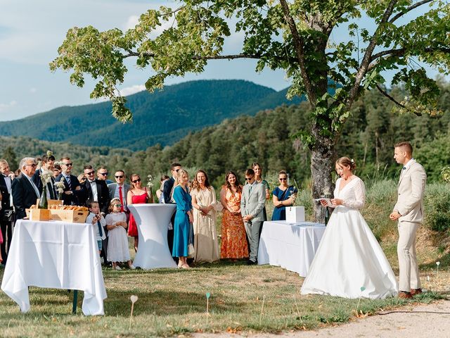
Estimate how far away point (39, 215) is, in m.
7.293
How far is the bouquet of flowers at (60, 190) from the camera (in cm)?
798.8
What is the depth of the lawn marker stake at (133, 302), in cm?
581.2
